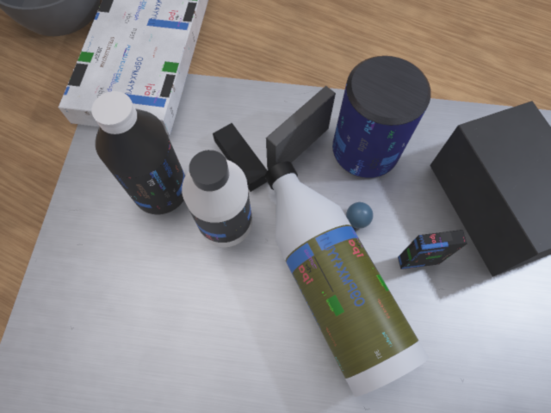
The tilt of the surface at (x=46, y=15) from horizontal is 85°.
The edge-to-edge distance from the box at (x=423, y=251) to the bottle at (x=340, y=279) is 3.3 centimetres.
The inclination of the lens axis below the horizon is 68°.
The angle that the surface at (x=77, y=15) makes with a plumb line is 13°.
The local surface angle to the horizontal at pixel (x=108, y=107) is 0°.
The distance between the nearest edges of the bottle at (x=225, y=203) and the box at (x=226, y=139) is 1.3 centimetres.
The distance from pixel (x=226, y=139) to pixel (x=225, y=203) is 12.9 centimetres.
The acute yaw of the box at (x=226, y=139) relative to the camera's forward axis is 33°.
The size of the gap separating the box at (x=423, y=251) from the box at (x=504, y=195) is 4.0 centimetres.
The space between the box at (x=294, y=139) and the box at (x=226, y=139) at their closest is 0.5 centimetres.
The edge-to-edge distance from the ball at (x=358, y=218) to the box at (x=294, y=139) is 8.1 centimetres.
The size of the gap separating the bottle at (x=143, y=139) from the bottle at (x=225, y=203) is 2.3 centimetres.
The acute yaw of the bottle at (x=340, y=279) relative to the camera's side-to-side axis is 64°.
